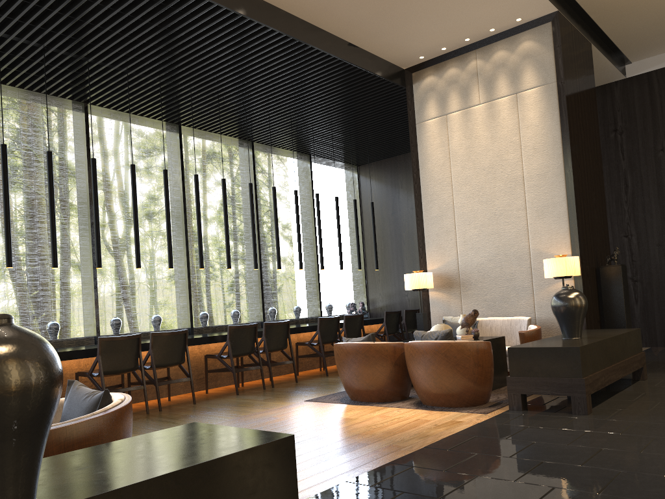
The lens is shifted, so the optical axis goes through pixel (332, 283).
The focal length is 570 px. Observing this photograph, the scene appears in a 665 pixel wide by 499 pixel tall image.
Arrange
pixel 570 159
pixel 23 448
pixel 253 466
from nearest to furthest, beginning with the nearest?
pixel 23 448 < pixel 253 466 < pixel 570 159

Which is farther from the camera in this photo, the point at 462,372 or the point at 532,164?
the point at 532,164

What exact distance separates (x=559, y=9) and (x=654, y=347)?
508cm

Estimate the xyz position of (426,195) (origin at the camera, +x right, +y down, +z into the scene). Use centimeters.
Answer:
(129, -120, 782)

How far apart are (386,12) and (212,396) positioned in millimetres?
4831

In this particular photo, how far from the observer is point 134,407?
641 cm

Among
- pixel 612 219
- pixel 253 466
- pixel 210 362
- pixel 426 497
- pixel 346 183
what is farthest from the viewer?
pixel 346 183

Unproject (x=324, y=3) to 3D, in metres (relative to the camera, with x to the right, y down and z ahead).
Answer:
(-0.09, -2.98, 6.12)

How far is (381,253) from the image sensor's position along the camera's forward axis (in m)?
12.0

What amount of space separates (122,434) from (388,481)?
54.9 inches

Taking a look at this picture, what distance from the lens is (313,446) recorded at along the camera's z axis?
4.00 metres

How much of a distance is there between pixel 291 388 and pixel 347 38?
4300 millimetres

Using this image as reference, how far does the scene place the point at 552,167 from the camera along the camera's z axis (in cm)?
673

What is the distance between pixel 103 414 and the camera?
244 centimetres

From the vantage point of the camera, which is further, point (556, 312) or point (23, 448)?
point (556, 312)

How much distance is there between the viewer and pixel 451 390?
494 cm

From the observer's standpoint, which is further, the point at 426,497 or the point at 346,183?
the point at 346,183

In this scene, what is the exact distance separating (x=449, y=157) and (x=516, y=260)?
1655mm

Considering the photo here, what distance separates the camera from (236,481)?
180cm

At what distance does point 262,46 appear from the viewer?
21.2ft

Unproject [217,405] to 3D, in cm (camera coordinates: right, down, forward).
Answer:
(-121, 129, 608)

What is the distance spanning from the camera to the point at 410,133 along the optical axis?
7953 millimetres

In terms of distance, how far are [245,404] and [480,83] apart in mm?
4887
